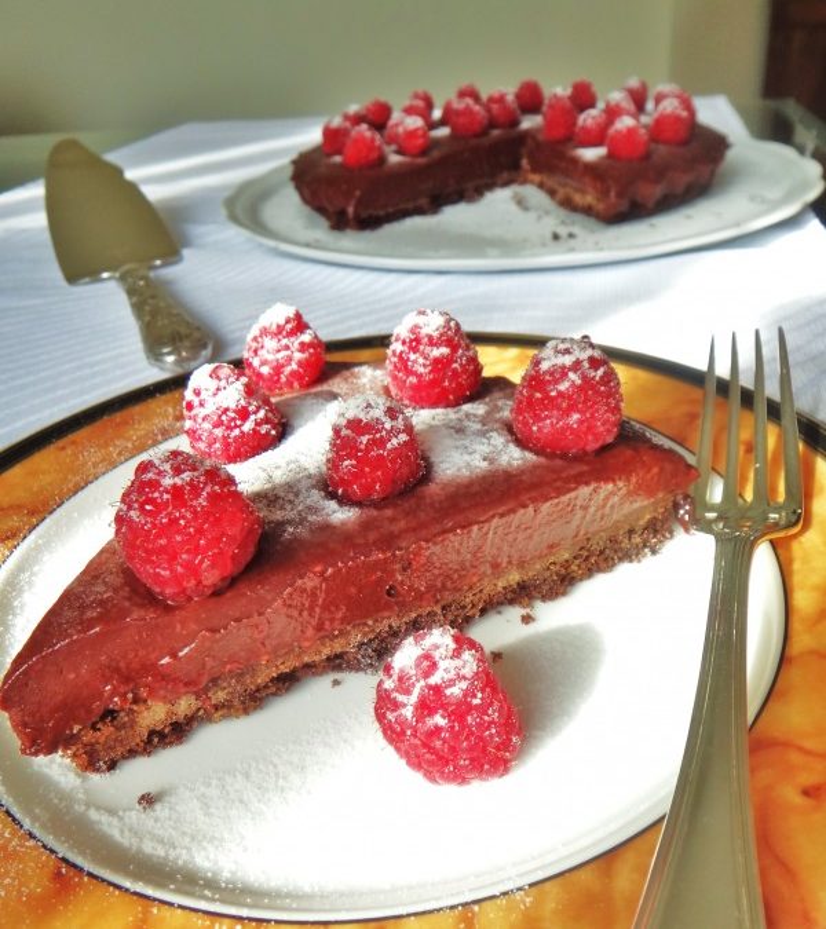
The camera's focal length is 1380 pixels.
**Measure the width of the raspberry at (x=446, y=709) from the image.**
About 0.7in

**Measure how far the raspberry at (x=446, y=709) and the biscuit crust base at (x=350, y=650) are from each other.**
About 1.6in

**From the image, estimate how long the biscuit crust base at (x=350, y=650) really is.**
About 4.2in

